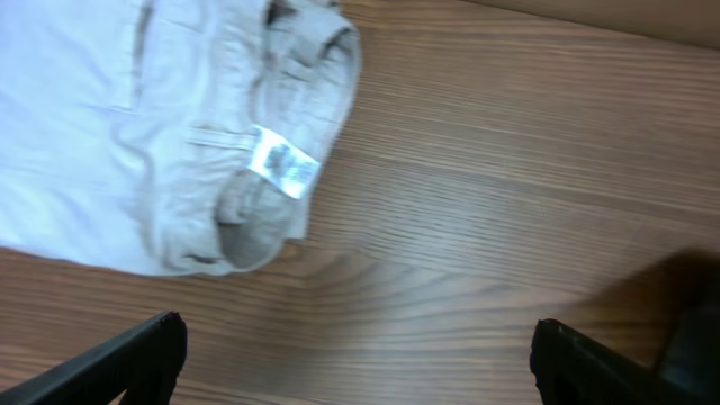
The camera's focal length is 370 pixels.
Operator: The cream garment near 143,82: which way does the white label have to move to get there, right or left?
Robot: Left.
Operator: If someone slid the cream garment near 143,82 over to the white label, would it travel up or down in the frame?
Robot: Down.
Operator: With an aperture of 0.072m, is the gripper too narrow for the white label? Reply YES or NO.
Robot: NO.
